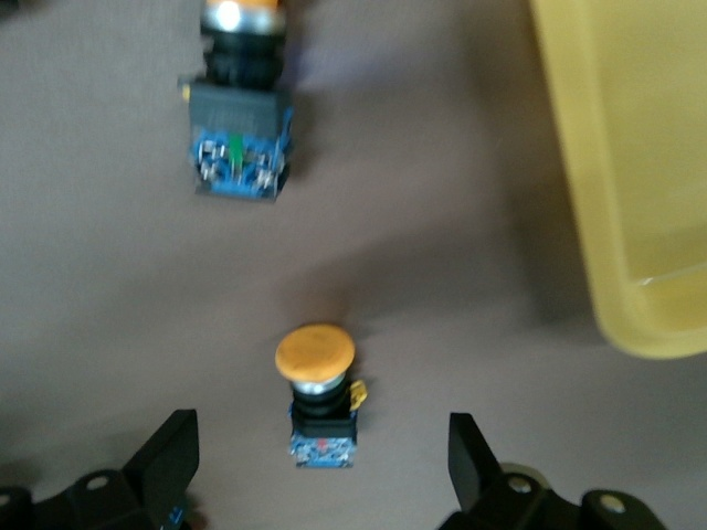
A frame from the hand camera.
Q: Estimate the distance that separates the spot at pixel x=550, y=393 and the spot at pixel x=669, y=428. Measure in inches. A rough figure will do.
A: 3 inches
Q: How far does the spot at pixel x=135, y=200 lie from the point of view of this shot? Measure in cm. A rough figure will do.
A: 20 centimeters
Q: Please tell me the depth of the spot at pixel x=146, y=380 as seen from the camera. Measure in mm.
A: 244 millimeters
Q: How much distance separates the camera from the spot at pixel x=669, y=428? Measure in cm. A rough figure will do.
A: 24 centimeters
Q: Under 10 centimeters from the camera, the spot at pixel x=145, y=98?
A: No
